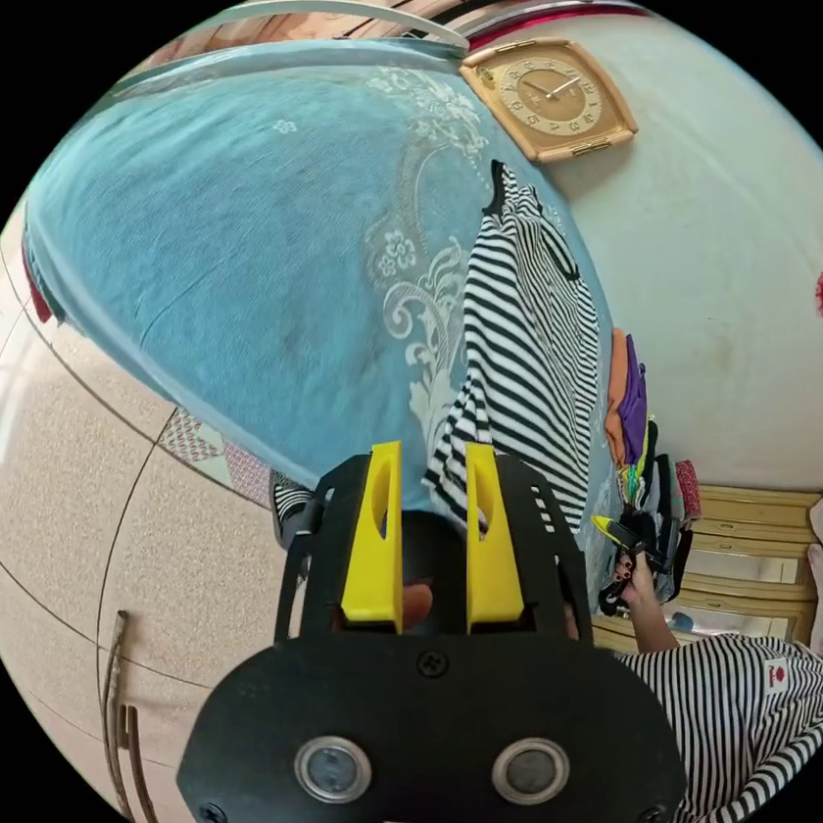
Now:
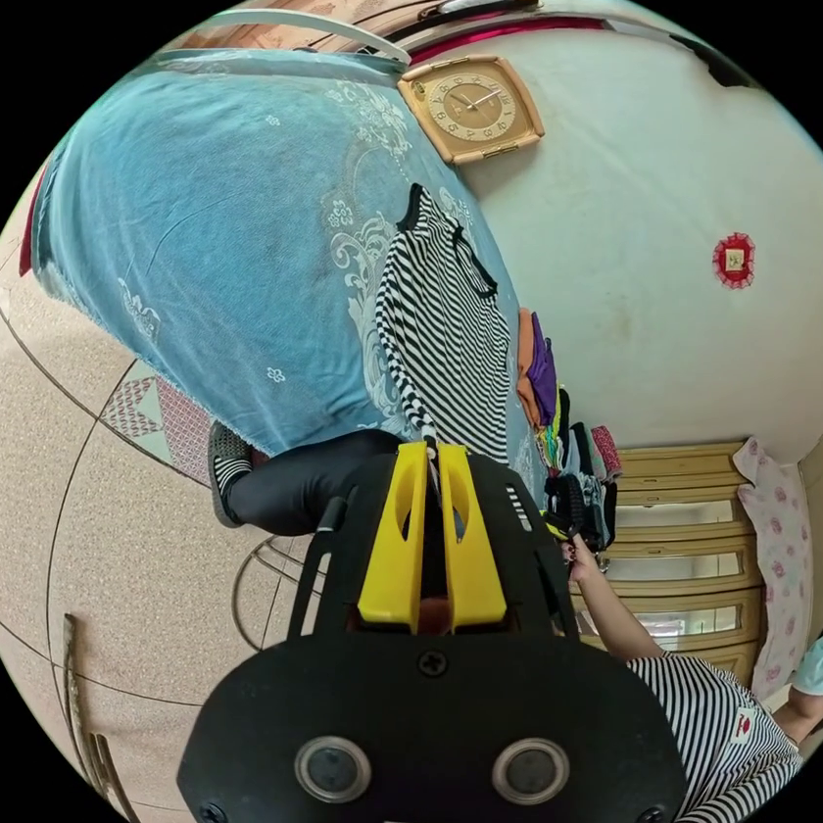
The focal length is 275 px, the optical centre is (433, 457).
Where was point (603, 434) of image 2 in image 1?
[687, 470]
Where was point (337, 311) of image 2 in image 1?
[393, 408]
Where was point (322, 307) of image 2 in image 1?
[372, 408]
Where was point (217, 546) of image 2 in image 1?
[275, 563]
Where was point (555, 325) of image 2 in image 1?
[650, 349]
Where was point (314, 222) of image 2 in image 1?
[357, 276]
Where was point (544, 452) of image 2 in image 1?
[623, 489]
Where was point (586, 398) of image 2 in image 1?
[677, 430]
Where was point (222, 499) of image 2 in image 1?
[280, 522]
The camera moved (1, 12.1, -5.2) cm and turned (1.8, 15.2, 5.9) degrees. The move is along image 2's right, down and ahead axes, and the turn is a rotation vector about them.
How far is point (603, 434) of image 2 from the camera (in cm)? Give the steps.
In image 1: (687, 470)
Lens distortion: too large to triangulate
Estimated depth ≈ 143.4 cm
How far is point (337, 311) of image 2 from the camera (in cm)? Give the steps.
In image 1: (393, 408)
Lens distortion: too large to triangulate
Estimated depth ≈ 24.3 cm
